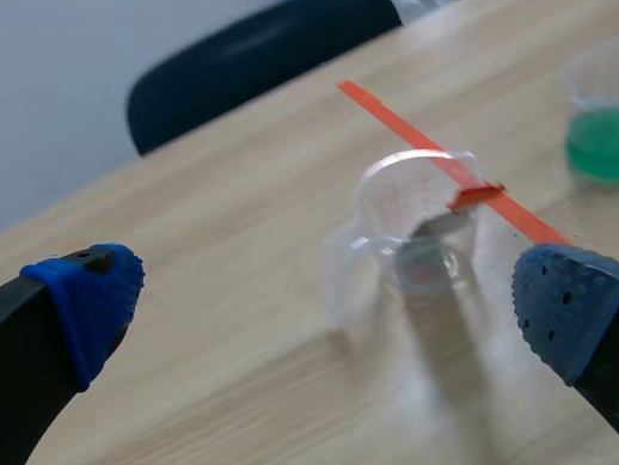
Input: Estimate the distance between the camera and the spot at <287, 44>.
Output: From the lens, the spot at <287, 44> is about 695 mm away.
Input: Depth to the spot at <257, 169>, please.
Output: The range from the camera to the spot at <257, 169> is 559 mm.
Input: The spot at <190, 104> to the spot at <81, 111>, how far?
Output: The spot at <190, 104> and the spot at <81, 111> are 366 mm apart.
